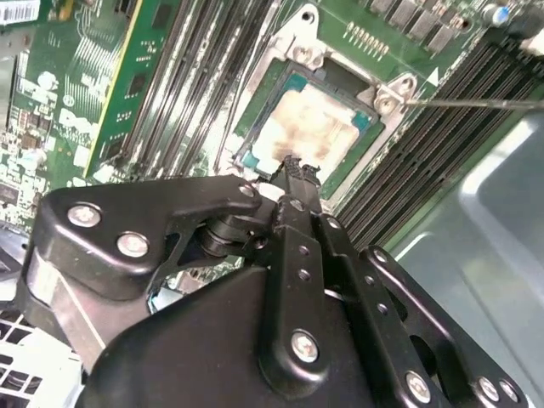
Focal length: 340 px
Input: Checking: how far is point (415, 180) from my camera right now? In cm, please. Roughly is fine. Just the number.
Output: 19
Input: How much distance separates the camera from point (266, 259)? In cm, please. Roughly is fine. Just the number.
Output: 10
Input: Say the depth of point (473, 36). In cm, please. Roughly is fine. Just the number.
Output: 15
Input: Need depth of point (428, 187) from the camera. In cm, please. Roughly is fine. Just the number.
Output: 19
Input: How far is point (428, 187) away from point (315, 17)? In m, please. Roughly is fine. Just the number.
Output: 0.11
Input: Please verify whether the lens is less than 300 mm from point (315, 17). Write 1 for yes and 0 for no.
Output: 1
